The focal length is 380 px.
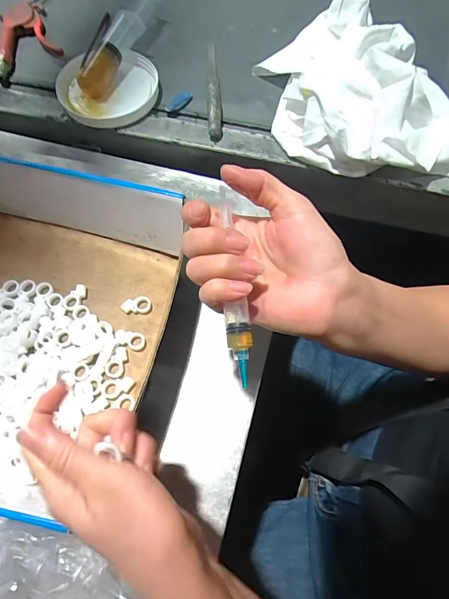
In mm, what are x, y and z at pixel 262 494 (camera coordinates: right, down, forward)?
(56, 288, 555)

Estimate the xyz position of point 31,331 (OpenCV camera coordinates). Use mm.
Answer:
(-195, 32, 379)

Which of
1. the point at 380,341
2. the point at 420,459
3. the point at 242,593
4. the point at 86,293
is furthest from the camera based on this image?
the point at 86,293

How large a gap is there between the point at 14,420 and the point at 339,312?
0.975 ft

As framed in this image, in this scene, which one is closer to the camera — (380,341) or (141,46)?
(380,341)

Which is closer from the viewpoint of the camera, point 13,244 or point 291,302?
point 291,302

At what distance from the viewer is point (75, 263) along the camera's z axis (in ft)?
1.400

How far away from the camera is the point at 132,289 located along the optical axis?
1.364 feet

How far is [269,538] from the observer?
1.535 ft

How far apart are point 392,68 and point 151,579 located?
0.511 metres

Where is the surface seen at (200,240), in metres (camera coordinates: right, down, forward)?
(-0.015, -0.037, 0.235)

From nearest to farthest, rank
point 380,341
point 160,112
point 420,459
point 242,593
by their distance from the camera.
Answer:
point 242,593 < point 380,341 < point 420,459 < point 160,112

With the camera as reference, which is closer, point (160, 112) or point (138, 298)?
point (138, 298)

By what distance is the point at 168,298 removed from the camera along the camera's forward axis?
1.347 ft

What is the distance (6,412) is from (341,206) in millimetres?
448

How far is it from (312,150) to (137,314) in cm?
28.0

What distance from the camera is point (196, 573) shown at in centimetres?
18.7

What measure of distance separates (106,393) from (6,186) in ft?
0.821

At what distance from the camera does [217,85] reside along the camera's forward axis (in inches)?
20.08

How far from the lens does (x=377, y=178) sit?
45.0 cm

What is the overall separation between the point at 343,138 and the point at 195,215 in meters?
0.253

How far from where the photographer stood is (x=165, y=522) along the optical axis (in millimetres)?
189

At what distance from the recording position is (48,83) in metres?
0.511
